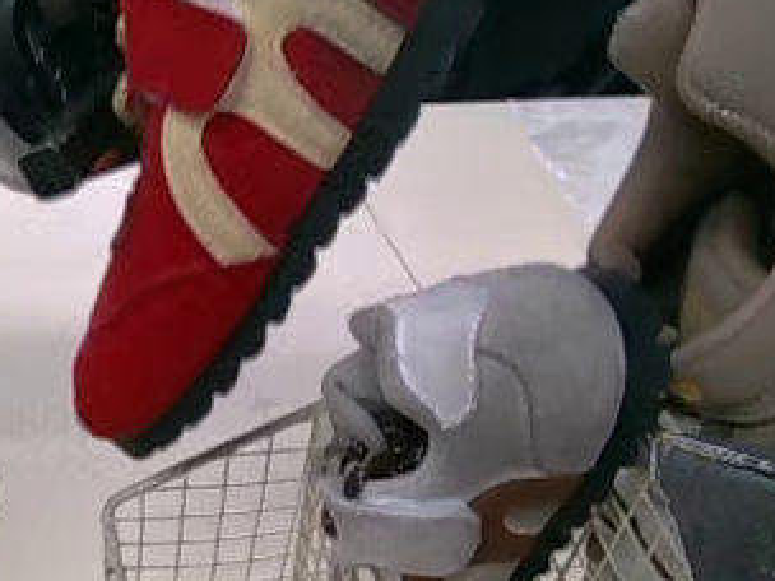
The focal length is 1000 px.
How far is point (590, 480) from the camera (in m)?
0.237
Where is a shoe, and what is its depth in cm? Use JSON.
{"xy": [296, 19], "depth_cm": 19.3}
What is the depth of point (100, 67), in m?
0.253
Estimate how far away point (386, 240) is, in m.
0.619
